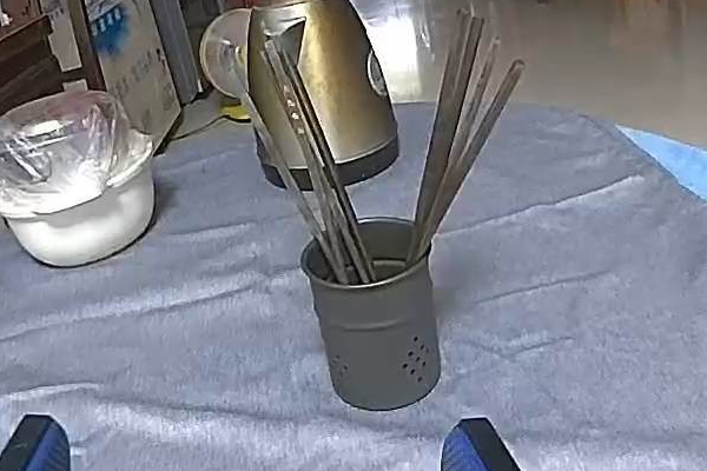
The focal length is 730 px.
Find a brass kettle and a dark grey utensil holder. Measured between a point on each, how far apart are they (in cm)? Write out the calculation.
Brass kettle: at (325, 39), depth ≈ 70.1 cm
Dark grey utensil holder: at (377, 331), depth ≈ 41.8 cm
Difference across the image ≈ 25.1 cm
Depth difference = 70.1 - 41.8 = 28.3 cm
Total distance = √(difference across the image² + depth difference²) = √(25.1² + 28.3²) = 37.8 cm
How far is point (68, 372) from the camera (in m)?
0.568
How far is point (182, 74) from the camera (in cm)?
308.0
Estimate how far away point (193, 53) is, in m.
3.145
